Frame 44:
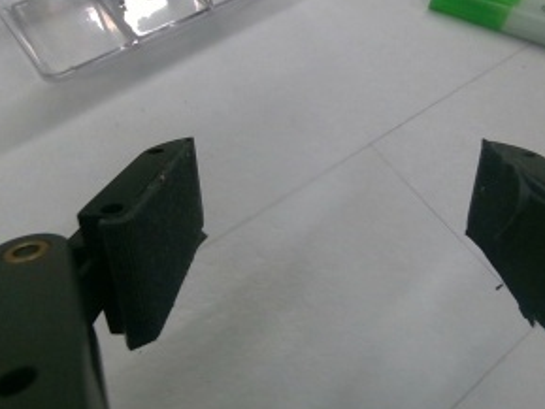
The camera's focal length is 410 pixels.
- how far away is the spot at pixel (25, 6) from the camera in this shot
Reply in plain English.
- I'd estimate 21 centimeters.
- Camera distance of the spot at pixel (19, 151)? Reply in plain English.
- 17 centimeters from the camera.
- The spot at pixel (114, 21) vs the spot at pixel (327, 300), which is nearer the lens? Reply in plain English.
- the spot at pixel (327, 300)
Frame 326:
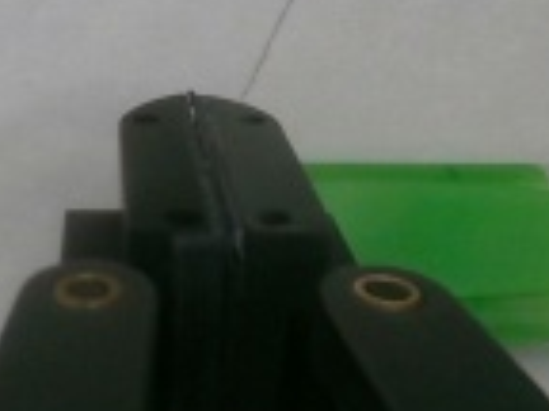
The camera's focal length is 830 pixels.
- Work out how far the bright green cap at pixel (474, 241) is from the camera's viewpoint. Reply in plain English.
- Approximately 10 centimeters.
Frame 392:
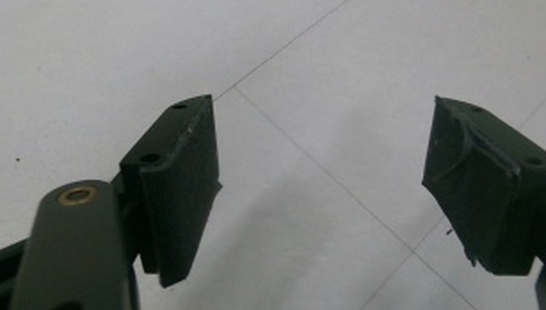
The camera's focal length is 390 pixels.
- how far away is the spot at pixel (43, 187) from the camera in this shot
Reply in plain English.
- The spot at pixel (43, 187) sits about 15 centimeters away.
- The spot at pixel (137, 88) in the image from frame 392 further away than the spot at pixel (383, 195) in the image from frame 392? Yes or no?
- yes
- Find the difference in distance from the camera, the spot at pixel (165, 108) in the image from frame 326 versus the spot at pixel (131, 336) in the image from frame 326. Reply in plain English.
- The spot at pixel (165, 108) in the image from frame 326 is 4 centimeters farther back.
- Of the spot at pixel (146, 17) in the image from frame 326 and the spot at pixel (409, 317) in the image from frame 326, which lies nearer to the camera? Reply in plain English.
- Going with the spot at pixel (409, 317) in the image from frame 326.
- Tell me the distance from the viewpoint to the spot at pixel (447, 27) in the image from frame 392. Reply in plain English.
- The depth is 17 centimeters.
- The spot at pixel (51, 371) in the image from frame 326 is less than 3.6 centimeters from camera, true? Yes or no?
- no
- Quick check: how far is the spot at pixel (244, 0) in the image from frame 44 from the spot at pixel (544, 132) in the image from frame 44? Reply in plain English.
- I'd say 16 centimeters.
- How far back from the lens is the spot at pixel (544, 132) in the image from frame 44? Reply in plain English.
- Depth: 18 centimeters.
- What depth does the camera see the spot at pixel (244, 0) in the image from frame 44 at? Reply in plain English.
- The camera is 21 centimeters from the spot at pixel (244, 0) in the image from frame 44.
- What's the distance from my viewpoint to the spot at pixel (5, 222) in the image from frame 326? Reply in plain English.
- The depth is 10 centimeters.
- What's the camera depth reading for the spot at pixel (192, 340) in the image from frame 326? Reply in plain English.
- I'd say 8 centimeters.
